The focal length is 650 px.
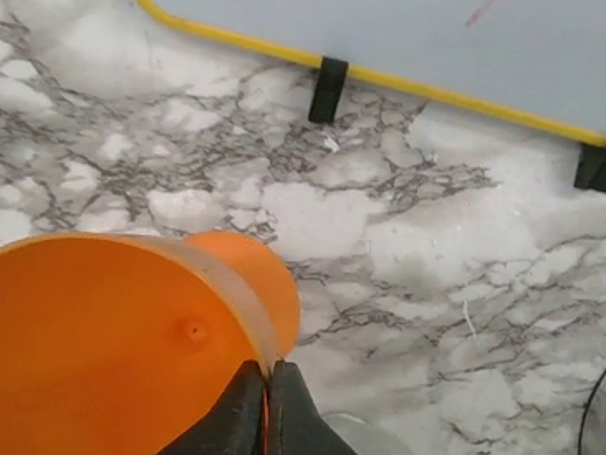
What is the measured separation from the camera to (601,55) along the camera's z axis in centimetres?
30.1

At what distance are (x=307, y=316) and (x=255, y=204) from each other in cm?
6.5

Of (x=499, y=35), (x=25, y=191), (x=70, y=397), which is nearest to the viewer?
(x=70, y=397)

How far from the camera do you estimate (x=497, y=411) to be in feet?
1.14

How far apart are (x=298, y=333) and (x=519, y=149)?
15.6 centimetres

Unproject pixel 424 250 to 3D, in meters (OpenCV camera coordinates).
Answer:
(0.066, 0.013, 0.350)

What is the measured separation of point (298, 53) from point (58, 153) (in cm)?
13.2

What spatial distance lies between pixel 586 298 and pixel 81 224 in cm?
27.5

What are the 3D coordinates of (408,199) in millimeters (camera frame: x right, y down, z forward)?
(56, -14, 351)

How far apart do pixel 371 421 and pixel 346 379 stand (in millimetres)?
27

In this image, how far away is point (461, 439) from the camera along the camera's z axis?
346 mm

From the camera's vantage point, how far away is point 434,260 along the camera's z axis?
0.35 m

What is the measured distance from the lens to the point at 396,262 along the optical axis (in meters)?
0.35

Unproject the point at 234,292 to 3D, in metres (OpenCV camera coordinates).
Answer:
(-0.017, 0.016, 0.158)

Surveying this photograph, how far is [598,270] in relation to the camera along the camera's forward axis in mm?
358

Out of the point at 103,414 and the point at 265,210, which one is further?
the point at 265,210

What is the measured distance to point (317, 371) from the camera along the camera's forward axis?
0.34 metres

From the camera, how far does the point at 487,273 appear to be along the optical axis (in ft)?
1.16

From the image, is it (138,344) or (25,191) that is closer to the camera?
(138,344)

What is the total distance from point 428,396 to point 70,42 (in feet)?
0.87

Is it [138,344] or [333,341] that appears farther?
[333,341]

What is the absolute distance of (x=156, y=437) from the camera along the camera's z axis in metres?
0.18

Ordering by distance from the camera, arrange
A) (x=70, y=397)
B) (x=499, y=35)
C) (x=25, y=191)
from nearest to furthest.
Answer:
1. (x=70, y=397)
2. (x=499, y=35)
3. (x=25, y=191)
